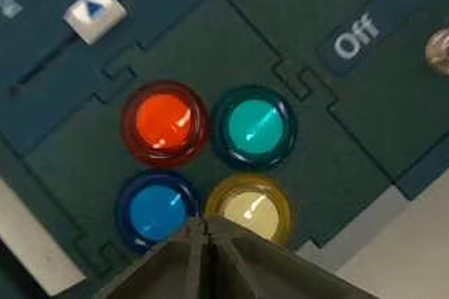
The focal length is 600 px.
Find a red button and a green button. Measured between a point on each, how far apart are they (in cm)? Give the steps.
Red button: pixel (165, 114), depth ≈ 21.7 cm
Green button: pixel (254, 120), depth ≈ 21.7 cm
Offset in the image plane ≈ 3.2 cm
Depth offset = 21.7 - 21.7 = 0.0 cm
Total distance = √(offset in the image plane² + depth offset²) = √(3.2² + 0.0²) = 3.2 cm
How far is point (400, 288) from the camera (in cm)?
29.5
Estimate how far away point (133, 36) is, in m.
0.228
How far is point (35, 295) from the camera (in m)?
0.227
